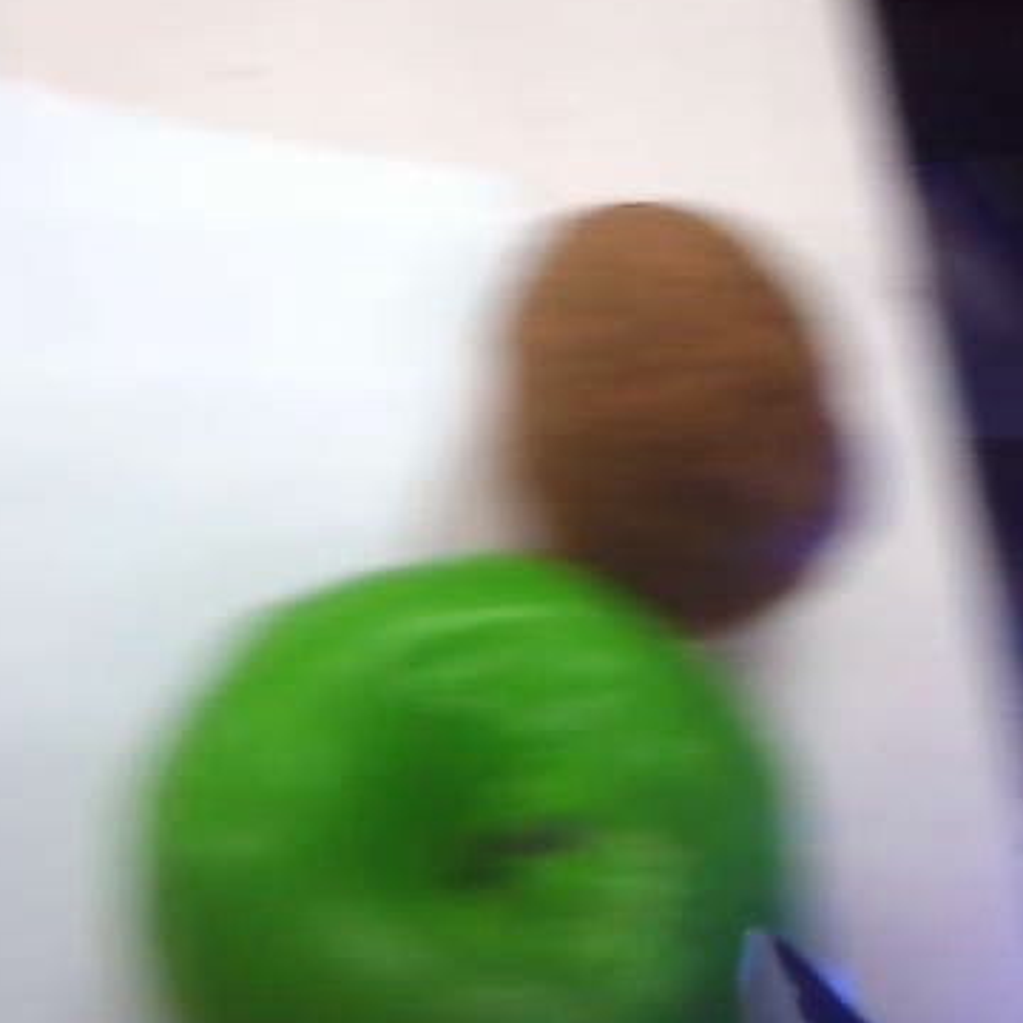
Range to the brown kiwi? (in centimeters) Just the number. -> 16.7
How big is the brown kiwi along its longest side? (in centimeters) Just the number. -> 6.3
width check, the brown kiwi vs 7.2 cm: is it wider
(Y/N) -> N
